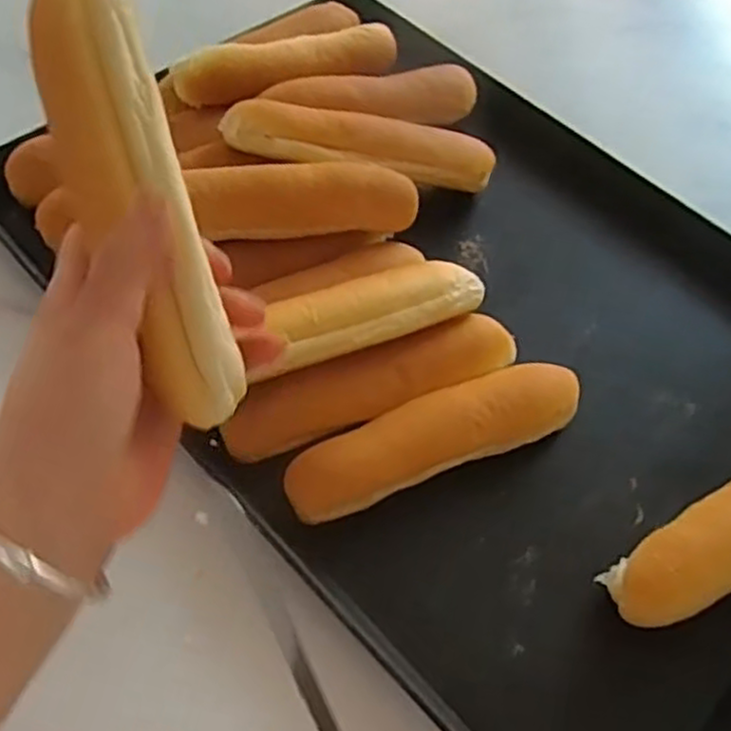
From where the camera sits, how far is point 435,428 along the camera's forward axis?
0.43m

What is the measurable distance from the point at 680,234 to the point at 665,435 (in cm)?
16.9

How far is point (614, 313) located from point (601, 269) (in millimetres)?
39

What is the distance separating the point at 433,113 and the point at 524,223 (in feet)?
0.39

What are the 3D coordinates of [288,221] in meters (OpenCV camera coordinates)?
(-0.051, -0.094, 0.490)

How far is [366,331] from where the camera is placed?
433mm

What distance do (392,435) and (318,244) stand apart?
0.16 metres

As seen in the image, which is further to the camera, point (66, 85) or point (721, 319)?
point (721, 319)

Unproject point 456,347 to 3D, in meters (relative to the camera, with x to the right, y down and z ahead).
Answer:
(0.056, -0.011, 0.462)

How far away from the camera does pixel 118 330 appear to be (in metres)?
0.27

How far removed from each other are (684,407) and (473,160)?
0.740 feet

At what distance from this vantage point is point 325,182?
480 mm

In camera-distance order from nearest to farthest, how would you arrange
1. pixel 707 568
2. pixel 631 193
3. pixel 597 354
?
1. pixel 707 568
2. pixel 597 354
3. pixel 631 193

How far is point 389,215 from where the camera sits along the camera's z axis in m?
0.50

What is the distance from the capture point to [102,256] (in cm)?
26.0

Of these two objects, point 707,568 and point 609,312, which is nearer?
point 707,568

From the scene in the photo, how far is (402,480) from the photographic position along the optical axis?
1.401ft

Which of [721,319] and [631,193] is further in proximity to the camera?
[631,193]

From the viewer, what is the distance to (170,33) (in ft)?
2.26

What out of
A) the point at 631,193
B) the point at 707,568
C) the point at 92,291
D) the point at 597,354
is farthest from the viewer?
the point at 631,193

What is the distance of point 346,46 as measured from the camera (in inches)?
23.42

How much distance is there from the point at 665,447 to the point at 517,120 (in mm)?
294

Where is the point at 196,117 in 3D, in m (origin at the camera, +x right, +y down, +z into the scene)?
(-0.121, -0.178, 0.538)
